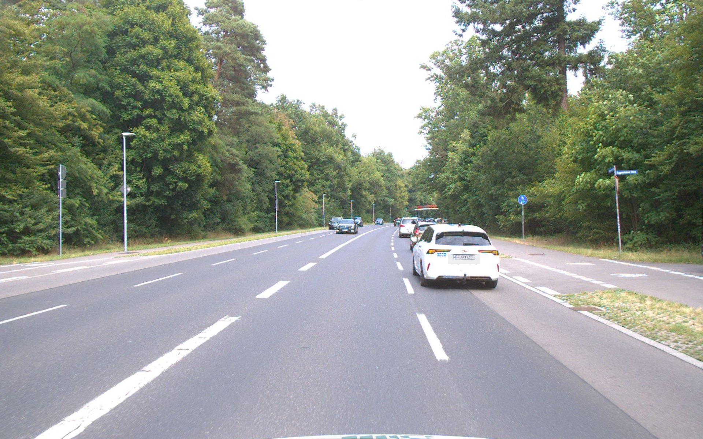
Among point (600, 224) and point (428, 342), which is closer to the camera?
point (428, 342)

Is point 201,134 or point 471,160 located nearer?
point 201,134

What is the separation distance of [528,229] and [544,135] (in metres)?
7.11

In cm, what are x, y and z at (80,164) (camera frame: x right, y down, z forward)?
(-1268, -224, 2708)

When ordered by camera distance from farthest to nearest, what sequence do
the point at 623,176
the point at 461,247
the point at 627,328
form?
the point at 623,176 → the point at 461,247 → the point at 627,328

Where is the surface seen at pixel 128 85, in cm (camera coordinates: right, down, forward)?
(-1308, -712, 3382)

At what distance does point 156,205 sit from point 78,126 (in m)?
8.64

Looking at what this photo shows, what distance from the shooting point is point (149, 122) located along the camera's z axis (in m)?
38.8

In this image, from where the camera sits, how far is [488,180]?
49554 millimetres

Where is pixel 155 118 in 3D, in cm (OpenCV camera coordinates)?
(-1318, -606, 3853)

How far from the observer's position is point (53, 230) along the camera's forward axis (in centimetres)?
2577

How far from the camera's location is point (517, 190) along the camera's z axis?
45.6 m

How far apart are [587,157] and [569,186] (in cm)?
186

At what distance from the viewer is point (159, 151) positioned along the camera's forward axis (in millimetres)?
34396

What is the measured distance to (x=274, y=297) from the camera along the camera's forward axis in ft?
37.7

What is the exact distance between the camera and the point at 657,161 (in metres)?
23.6

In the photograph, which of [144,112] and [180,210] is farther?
[180,210]

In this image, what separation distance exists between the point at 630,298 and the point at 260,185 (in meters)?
61.5

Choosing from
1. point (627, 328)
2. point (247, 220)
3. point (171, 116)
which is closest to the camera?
point (627, 328)

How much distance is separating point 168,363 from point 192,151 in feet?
111

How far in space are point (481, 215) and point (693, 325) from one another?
192 feet

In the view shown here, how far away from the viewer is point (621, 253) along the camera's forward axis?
23.1 m

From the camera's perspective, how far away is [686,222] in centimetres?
2641
